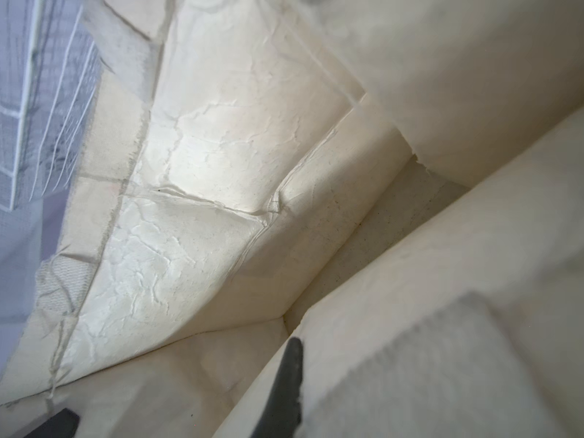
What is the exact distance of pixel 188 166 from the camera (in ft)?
0.45

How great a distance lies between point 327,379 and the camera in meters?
0.08

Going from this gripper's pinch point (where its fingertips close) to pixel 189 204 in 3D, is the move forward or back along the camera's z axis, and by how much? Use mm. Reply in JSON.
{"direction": "forward", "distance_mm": 60}

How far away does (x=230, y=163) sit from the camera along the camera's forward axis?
0.472 feet

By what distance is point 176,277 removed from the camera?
0.18m

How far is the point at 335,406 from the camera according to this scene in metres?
0.07

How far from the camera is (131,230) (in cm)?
15.3

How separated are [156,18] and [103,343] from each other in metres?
0.20

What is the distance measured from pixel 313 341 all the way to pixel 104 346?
0.558ft

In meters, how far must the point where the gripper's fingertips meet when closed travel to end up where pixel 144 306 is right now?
0.14

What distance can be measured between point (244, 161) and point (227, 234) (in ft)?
0.20

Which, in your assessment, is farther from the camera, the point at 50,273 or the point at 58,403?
the point at 58,403

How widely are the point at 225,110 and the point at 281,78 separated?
0.101 feet

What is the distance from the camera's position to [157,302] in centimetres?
18.6

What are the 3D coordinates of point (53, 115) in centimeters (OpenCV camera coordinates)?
(-16.3, -6.6, 17.2)

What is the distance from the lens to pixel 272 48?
10.2 centimetres

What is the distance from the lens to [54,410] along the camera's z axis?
0.601ft

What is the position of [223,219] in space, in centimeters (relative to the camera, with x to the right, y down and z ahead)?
(-4.8, 0.0, 17.5)

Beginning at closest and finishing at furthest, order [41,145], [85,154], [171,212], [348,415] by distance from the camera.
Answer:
[348,415] < [85,154] < [171,212] < [41,145]

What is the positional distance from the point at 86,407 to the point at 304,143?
235mm

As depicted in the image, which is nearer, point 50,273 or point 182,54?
point 182,54

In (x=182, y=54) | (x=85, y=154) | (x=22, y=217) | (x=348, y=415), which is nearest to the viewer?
(x=348, y=415)

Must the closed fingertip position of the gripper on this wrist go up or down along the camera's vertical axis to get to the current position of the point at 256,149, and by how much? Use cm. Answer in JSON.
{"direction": "up", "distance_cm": 8.6}

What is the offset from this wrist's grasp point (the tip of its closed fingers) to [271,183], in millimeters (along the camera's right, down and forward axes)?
(-16, -71, 73)

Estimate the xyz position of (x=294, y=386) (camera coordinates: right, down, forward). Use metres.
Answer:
(0.001, 0.043, 0.069)

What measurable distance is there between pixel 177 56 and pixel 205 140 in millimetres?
38
